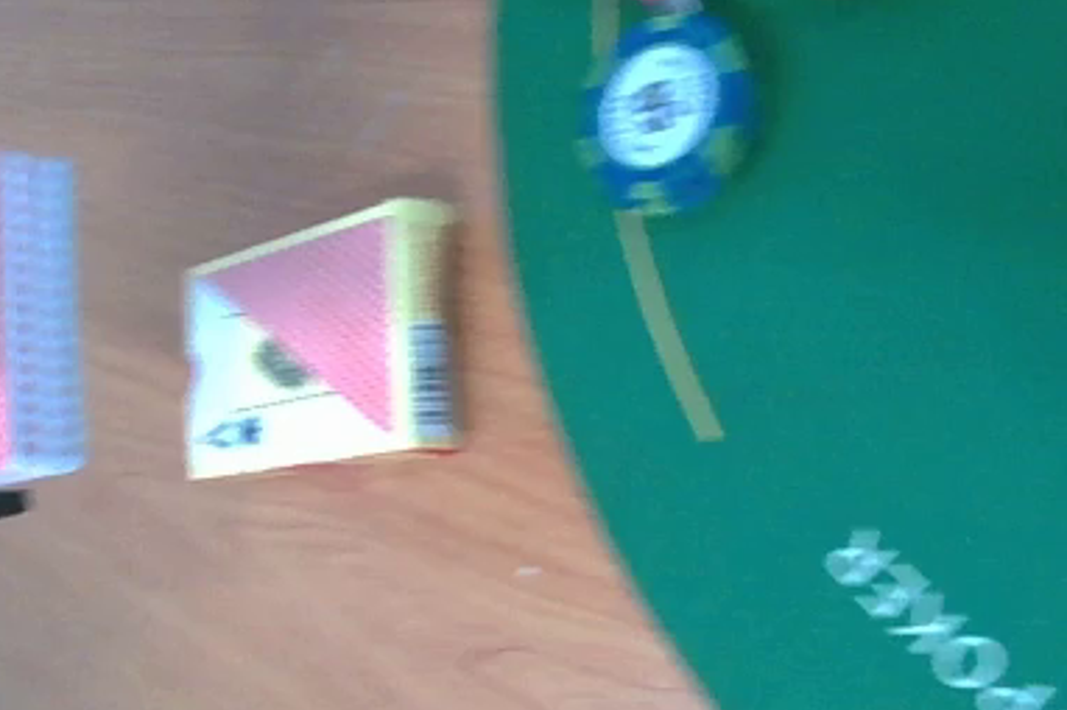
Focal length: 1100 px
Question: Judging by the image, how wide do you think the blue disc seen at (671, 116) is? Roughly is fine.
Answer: The real width of the blue disc seen at (671, 116) is roughly 4 cm.

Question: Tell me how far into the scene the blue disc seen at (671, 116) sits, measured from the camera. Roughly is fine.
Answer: From the viewpoint of this photo, the blue disc seen at (671, 116) is 24 cm away.

